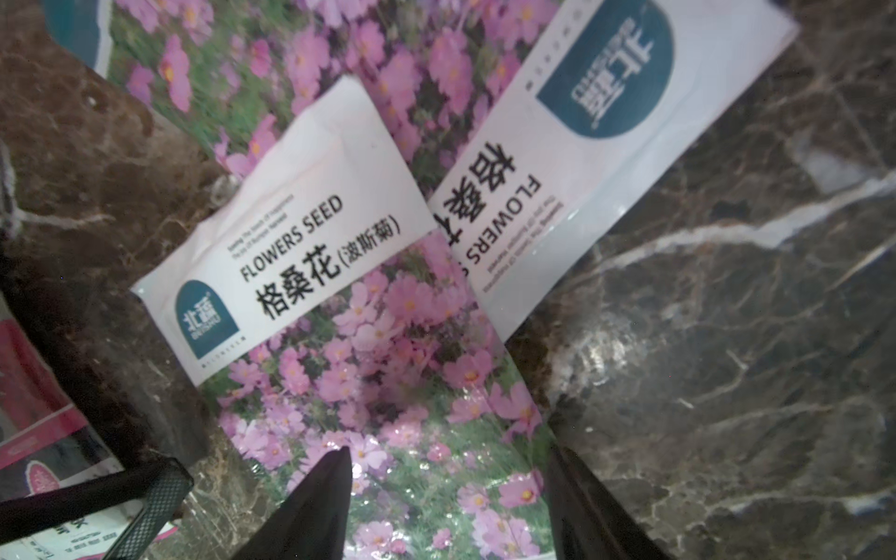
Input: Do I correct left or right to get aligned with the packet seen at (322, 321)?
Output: Left, I think.
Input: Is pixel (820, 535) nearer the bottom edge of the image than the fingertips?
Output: Yes.
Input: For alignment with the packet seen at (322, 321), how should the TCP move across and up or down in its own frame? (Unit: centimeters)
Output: Go 3.9 cm left and 3.4 cm up.
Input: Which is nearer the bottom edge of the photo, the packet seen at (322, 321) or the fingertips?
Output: The fingertips are closer to the bottom edge than the packet seen at (322, 321).
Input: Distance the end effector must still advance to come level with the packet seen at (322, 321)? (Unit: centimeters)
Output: Estimated 2.2 cm.
